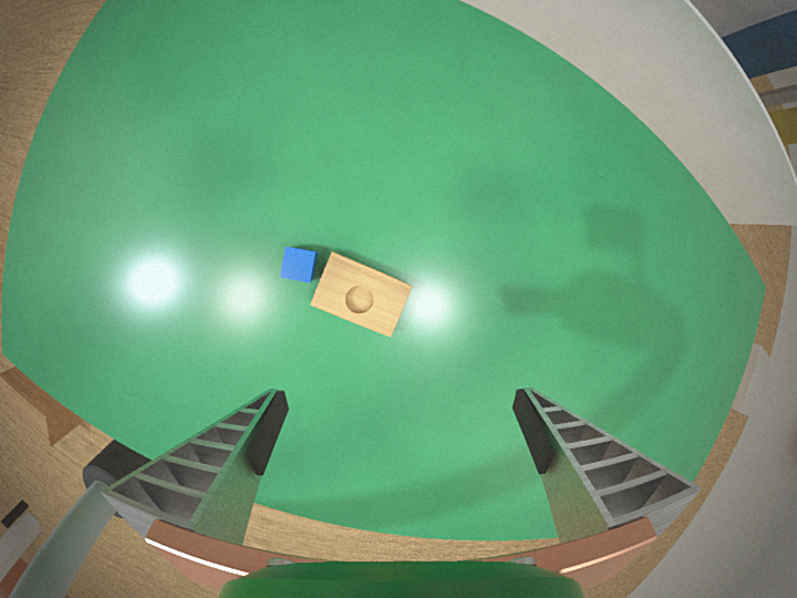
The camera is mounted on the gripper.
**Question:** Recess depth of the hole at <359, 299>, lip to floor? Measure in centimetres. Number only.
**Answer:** 0.8

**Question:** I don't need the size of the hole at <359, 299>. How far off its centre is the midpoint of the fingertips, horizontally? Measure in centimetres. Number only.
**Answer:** 1.0

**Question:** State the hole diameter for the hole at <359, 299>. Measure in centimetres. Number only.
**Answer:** 2.3

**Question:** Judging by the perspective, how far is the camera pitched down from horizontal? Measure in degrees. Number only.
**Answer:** 78

